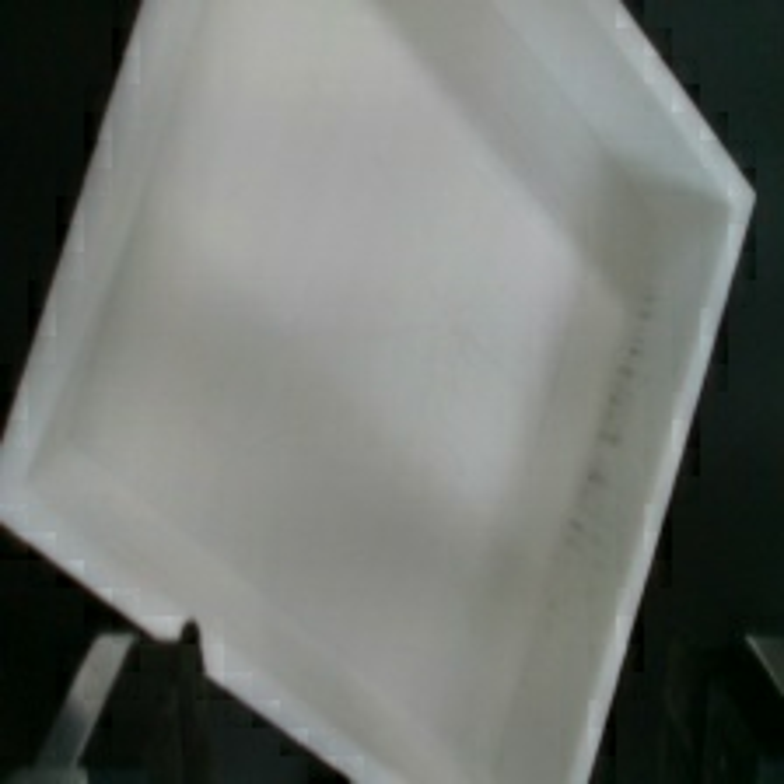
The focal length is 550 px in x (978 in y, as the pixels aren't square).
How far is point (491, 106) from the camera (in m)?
0.130
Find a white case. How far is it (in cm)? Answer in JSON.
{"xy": [386, 351], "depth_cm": 12.7}
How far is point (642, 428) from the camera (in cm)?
12.9
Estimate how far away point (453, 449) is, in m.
0.132
